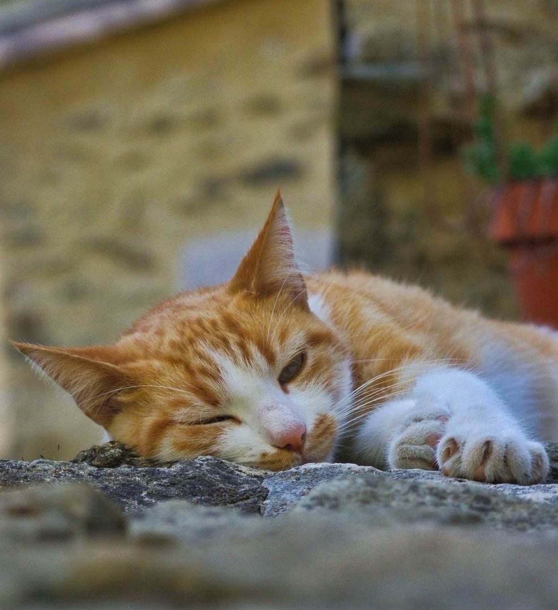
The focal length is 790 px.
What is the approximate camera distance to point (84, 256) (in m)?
5.17

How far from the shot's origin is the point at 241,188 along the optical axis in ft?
16.1

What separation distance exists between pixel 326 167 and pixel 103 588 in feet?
14.0

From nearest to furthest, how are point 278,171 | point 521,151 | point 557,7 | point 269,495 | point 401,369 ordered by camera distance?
point 269,495 → point 401,369 → point 521,151 → point 557,7 → point 278,171

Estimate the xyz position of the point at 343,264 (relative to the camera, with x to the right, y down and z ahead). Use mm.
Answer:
(350, -221, 4309)

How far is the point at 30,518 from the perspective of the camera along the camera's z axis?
77cm

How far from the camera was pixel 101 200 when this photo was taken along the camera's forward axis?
202 inches

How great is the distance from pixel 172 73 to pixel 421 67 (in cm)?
175

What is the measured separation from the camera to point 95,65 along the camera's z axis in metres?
5.10

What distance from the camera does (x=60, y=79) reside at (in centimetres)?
521

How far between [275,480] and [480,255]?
2.97 m

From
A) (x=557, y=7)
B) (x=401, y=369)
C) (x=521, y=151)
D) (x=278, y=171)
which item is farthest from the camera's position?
(x=278, y=171)

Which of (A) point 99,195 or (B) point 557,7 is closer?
(B) point 557,7

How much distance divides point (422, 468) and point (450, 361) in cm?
54

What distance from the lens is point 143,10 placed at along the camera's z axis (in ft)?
15.5

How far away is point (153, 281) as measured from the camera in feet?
16.4

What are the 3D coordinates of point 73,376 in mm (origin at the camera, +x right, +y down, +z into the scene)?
(-471, 164, 1810)

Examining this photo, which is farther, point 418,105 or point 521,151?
point 418,105

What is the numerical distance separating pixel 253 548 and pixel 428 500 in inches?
16.0

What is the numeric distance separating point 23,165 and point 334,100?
2257 millimetres

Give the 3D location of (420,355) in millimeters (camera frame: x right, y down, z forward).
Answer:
(366, 131, 2041)

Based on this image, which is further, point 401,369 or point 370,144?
point 370,144

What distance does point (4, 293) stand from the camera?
5.36 m
